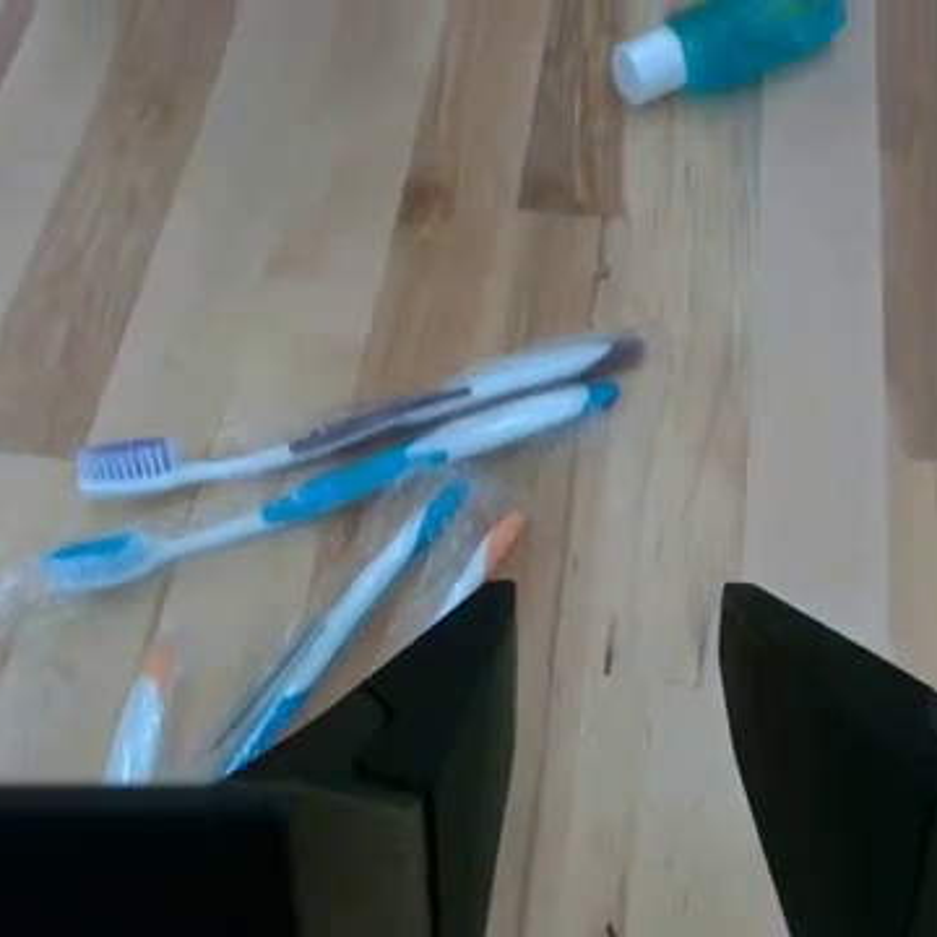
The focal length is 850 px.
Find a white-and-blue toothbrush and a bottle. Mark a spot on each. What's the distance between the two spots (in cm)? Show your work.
White-and-blue toothbrush: at (97, 563), depth ~ 25.1 cm
Bottle: at (727, 40), depth ~ 31.4 cm
Offset across the image ~ 27.7 cm
Depth offset = 31.4 - 25.1 = 6.3 cm
Distance = sqrt(offset across the image**2 + depth offset**2) = sqrt(27.7**2 + 6.3**2) = 28.4 cm
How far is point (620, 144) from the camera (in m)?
0.321
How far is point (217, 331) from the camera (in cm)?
29.7
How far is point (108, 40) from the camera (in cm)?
35.3
